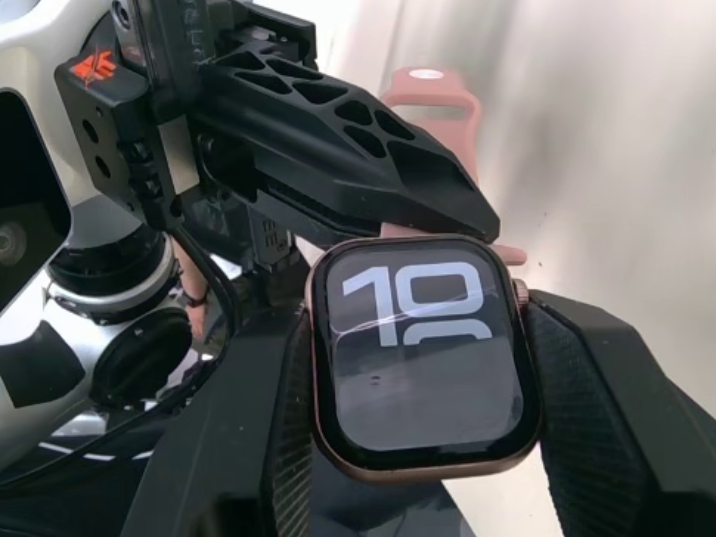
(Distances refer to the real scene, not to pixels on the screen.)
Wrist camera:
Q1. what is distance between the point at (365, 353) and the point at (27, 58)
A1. Roughly 0.101 m

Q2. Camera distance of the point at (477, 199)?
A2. Roughly 0.112 m

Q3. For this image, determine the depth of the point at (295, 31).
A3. Roughly 0.145 m

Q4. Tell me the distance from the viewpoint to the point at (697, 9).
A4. Roughly 0.132 m

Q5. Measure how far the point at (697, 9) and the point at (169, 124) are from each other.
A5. Roughly 0.122 m

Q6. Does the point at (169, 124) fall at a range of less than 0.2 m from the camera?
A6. Yes

